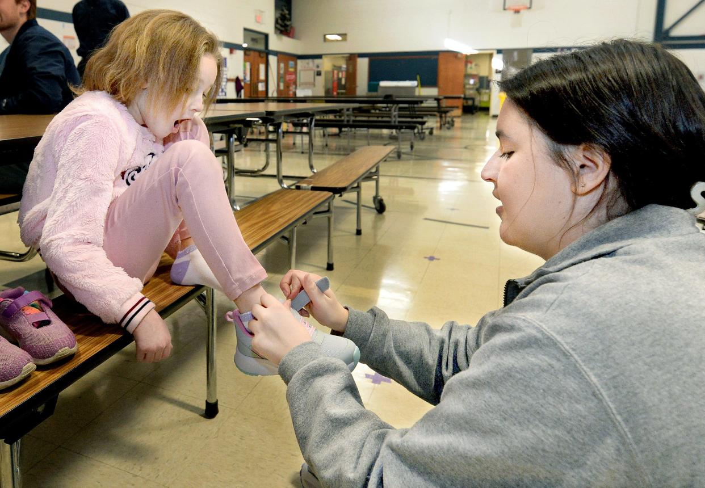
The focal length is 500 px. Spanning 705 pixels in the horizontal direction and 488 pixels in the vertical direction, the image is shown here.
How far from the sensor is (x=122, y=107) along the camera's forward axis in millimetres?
1160

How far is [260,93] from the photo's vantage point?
13.7m

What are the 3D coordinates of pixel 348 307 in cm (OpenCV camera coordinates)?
(-1, 12, 95)

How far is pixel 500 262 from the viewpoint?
274cm

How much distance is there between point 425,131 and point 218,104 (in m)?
7.32

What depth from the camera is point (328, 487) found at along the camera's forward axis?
0.56 metres

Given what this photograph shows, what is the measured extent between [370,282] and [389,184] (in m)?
2.62

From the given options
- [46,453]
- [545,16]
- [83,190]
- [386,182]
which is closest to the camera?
[83,190]

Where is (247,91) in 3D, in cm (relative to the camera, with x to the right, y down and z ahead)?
(-272, -394, 1300)

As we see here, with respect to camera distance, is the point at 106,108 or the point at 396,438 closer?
the point at 396,438

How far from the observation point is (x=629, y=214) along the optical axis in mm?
536

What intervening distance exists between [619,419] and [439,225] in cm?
311

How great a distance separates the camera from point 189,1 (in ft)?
33.1

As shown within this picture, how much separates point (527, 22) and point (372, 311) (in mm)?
14649

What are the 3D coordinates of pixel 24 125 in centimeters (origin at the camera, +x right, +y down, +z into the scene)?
(-101, -37, 155)

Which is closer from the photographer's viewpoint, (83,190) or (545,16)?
(83,190)

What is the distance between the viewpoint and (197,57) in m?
1.17

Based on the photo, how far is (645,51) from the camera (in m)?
0.55

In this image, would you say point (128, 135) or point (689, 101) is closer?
point (689, 101)

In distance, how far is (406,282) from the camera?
2424 mm

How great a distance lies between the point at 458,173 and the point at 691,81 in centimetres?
518

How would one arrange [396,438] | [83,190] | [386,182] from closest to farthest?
[396,438], [83,190], [386,182]

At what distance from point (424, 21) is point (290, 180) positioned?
11.4 meters
